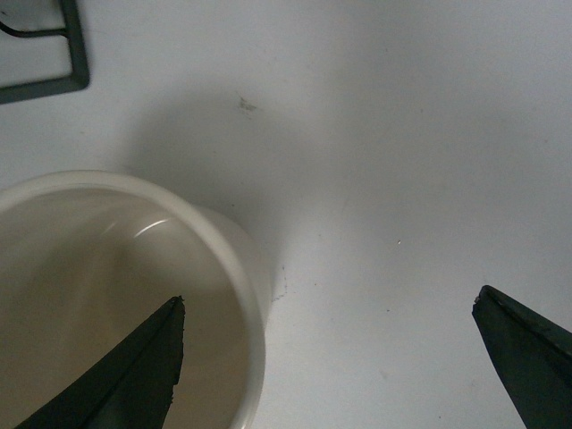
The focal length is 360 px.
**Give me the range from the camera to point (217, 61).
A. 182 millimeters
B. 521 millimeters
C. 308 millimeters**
A

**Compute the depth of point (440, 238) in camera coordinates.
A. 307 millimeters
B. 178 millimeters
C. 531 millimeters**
B

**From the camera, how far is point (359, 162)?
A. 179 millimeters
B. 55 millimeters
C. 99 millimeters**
A

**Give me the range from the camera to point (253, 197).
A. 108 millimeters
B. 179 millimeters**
B

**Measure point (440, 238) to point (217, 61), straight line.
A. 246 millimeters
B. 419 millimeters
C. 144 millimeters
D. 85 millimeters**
C

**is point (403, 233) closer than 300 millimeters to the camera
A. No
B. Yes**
B

